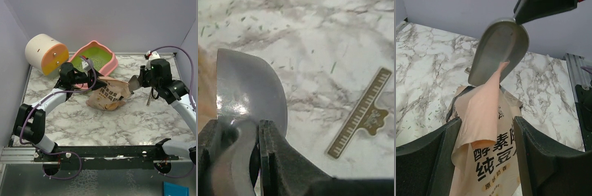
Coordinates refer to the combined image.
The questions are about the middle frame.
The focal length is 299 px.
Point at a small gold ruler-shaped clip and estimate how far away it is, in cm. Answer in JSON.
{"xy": [361, 113], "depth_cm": 41.4}
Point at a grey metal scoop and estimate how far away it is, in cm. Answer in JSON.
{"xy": [249, 91], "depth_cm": 15.7}
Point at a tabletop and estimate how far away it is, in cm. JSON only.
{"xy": [261, 19], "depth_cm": 44.1}
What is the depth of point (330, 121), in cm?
41.9
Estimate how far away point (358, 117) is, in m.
0.414
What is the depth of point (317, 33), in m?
0.436
